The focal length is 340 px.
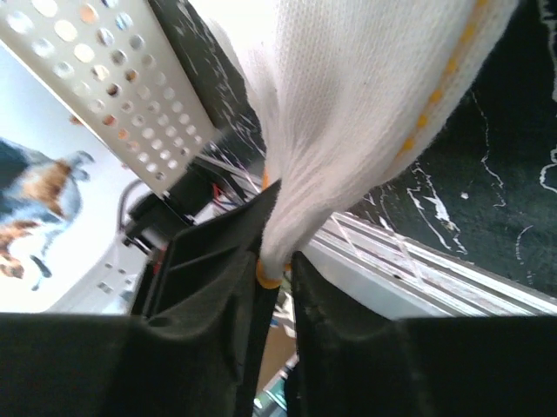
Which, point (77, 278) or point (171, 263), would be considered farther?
point (77, 278)

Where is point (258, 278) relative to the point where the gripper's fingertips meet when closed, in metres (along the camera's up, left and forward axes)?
(-0.011, 0.007, 0.008)

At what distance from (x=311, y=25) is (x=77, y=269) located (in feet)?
2.70

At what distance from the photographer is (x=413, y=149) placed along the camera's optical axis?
0.323 ft

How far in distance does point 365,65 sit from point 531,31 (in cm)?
3.8

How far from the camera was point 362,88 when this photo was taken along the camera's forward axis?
0.325 feet

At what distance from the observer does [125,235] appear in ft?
1.48

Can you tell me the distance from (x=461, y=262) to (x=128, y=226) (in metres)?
0.42

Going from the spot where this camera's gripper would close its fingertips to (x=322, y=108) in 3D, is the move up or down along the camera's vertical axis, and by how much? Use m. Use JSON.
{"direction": "up", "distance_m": 0.054}

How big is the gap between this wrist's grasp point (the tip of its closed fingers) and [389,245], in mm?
113

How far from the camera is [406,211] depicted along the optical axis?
18.1 cm

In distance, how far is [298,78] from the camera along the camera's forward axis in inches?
4.43

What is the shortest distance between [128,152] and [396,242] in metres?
0.20

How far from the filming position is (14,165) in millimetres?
644

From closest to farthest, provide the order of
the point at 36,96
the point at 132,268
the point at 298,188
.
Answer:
1. the point at 298,188
2. the point at 132,268
3. the point at 36,96

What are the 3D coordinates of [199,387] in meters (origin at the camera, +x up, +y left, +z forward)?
(-0.039, 0.018, 0.076)

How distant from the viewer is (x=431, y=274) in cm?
21.7

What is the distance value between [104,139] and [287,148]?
15.9 centimetres

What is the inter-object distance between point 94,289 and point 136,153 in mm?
274

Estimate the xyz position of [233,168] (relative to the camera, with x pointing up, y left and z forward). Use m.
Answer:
(0.052, 0.053, 0.402)

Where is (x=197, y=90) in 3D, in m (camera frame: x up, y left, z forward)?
(0.101, 0.068, 0.283)

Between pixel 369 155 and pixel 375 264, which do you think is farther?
pixel 375 264

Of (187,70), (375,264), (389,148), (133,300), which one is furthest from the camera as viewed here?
(375,264)

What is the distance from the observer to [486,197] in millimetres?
127

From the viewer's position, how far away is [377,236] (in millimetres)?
237

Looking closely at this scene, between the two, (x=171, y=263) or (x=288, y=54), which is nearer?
(x=288, y=54)

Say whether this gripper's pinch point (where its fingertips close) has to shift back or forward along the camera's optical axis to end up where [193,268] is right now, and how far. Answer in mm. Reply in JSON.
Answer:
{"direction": "forward", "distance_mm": 26}
